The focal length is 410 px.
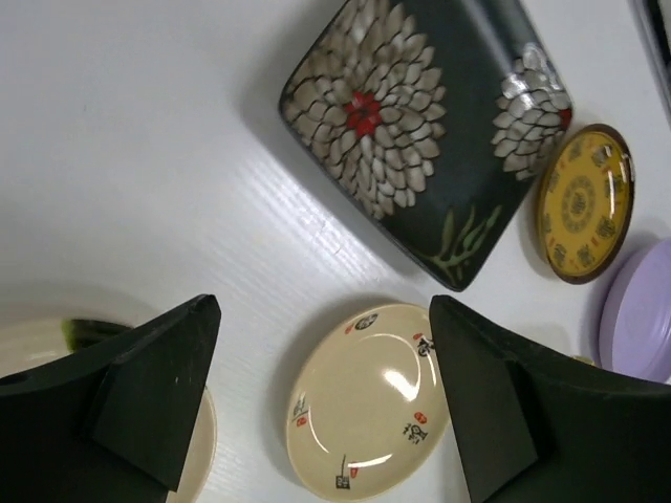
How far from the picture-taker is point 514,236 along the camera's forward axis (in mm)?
356

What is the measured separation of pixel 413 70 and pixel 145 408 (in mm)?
249

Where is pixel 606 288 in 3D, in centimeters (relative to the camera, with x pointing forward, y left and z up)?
(44.6, -29.4, -3.4)

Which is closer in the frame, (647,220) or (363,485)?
(363,485)

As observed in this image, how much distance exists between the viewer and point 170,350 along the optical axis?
108 millimetres

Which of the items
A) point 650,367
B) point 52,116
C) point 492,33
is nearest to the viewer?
point 52,116

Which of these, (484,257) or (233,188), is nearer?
(233,188)

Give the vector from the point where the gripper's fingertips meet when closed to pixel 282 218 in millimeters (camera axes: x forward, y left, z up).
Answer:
(98, 28, 40)

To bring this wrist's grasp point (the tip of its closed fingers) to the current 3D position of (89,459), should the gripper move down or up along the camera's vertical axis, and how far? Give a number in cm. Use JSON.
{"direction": "down", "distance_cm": 2.1}

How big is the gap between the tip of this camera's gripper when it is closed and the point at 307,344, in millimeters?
128

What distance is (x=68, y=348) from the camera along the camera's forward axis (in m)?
0.192

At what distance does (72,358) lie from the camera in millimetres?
88

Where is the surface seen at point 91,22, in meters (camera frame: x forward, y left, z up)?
(0.186, 0.113, 0.108)

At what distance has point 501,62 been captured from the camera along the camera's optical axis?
29.6cm

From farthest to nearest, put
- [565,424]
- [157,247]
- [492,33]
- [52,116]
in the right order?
[492,33]
[157,247]
[52,116]
[565,424]

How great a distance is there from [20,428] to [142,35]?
19.8 cm

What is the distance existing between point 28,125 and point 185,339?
0.140m

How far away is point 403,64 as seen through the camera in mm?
260

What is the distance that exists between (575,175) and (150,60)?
362mm

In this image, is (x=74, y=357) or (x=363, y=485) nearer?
(x=74, y=357)

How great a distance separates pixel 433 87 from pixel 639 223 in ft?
1.114

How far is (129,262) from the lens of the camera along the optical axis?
0.210 m

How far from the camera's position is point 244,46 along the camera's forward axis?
0.221 meters

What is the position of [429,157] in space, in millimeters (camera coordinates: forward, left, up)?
(284, -63, 69)

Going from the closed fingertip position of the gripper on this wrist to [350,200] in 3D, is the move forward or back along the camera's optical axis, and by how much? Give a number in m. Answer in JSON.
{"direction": "forward", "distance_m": 0.097}

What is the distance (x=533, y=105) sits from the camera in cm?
31.5
